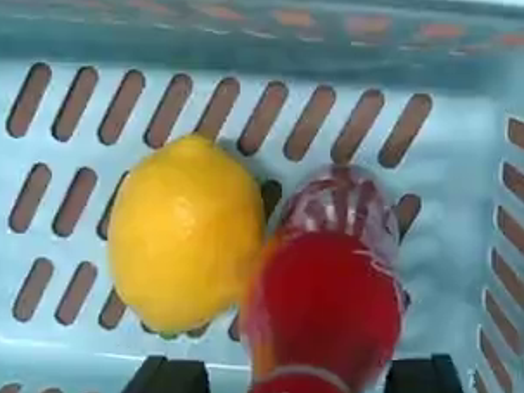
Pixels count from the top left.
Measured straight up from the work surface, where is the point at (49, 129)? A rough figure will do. 0 cm
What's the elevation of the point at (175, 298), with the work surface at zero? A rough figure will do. 6 cm
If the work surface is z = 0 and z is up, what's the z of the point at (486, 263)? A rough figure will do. 2 cm
